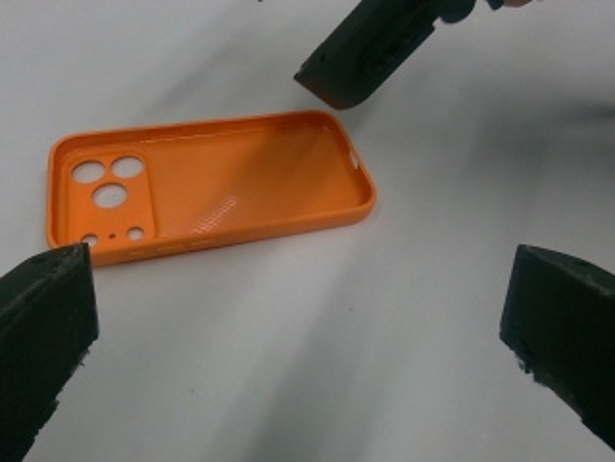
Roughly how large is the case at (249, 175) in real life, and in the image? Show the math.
True span ≈ 16.0 cm
Endpoints: (48, 206), (361, 159)
Span in the image = √((361 - 48)² + (206 - 159)²) = 317 px
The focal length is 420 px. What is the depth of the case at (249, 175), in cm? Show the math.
Distance = focal length · true span / span in the image = 420 · 16.0 / 317 = 21.2 cm
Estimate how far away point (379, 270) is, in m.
0.195
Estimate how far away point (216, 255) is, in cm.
19.4
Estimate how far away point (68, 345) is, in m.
0.080
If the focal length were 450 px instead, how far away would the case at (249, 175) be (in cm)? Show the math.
Distance = focal length · true span / span in the image = 450 · 16.0 / 317 = 22.7 cm
